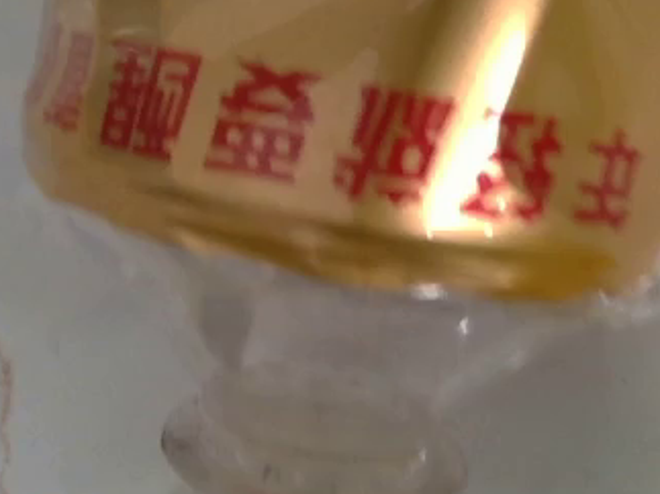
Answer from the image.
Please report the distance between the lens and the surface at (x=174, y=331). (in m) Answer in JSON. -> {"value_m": 0.125}
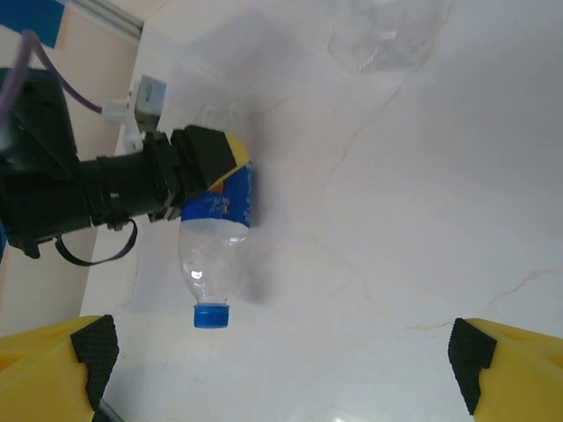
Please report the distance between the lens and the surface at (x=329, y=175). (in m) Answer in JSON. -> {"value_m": 0.310}
